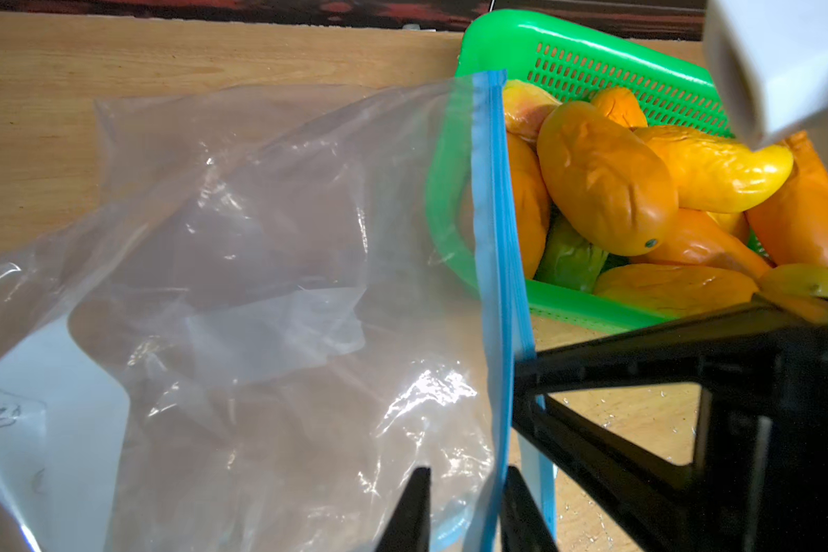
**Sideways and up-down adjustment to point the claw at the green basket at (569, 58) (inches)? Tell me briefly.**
Shift it 4.1 inches to the right and 4.6 inches up.

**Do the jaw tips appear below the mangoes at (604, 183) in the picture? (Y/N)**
Y.

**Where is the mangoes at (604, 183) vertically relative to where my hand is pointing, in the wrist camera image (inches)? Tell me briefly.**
1.5 inches up in the wrist view.

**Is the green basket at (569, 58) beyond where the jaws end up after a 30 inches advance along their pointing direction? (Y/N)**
N

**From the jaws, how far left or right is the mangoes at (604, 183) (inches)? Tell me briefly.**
I'd say 3.8 inches to the right.

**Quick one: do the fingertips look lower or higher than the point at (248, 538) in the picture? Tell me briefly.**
The fingertips are higher in the picture.

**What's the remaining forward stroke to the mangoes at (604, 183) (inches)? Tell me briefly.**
It's 6.7 inches.

